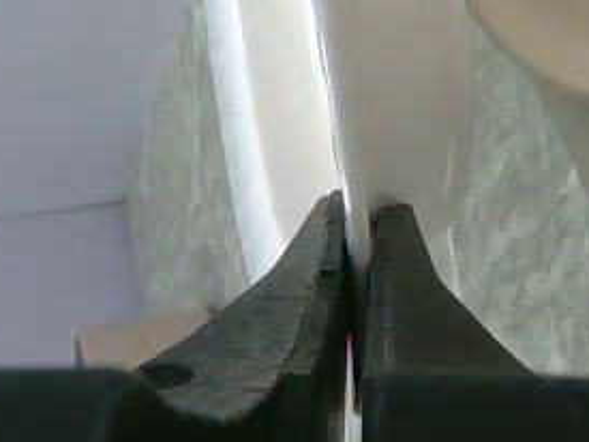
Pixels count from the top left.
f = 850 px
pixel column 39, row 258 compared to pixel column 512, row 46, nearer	pixel column 512, row 46
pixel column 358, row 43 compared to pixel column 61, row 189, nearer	pixel column 358, row 43
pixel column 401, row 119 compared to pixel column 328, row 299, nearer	pixel column 328, row 299
